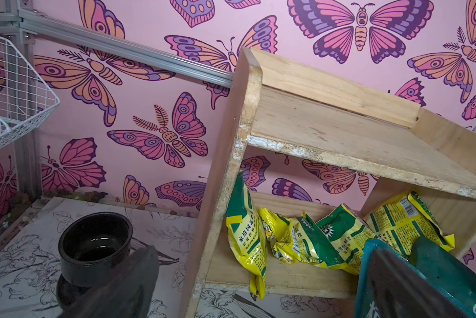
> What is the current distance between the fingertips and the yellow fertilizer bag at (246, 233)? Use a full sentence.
The yellow fertilizer bag at (246, 233) sits 20.7 centimeters from the gripper's fingertips.
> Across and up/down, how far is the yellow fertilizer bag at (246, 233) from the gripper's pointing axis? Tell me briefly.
Shift 2.3 centimeters left and 14.9 centimeters down.
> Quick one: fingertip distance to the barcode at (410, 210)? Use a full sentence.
Measured at the fingertips, my distance to the barcode at (410, 210) is 42.8 centimeters.
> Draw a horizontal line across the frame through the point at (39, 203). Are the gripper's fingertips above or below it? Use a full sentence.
In the frame, the gripper's fingertips are below the point at (39, 203).
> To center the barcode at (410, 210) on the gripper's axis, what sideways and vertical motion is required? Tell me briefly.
Move the gripper 27.0 centimeters right and 21.9 centimeters down.
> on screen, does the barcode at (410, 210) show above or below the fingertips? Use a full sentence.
The barcode at (410, 210) appears above the fingertips in the 2D image.
